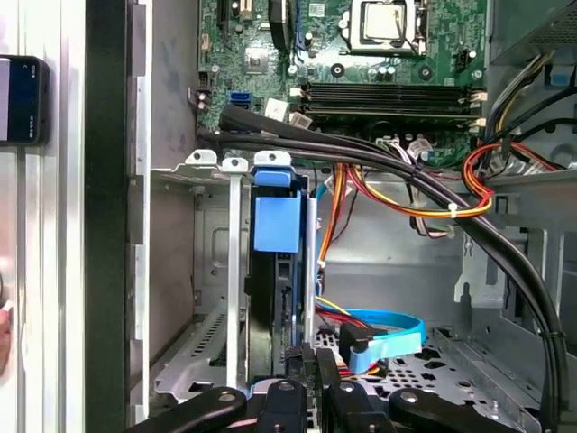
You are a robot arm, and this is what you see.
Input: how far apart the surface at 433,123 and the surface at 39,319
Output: Measured point to point, the surface at 433,123 and the surface at 39,319 are 40.1 centimeters apart.
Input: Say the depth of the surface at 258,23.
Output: From where the picture was taken, the surface at 258,23 is about 30.6 centimeters away.
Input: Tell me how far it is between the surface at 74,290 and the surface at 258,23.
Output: From the surface at 74,290 to the surface at 258,23 it is 29.8 centimeters.
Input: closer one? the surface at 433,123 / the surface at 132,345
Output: Depth-wise, of the surface at 433,123 and the surface at 132,345, the nearer is the surface at 132,345.
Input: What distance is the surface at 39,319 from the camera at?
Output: The depth of the surface at 39,319 is 34.0 centimeters.
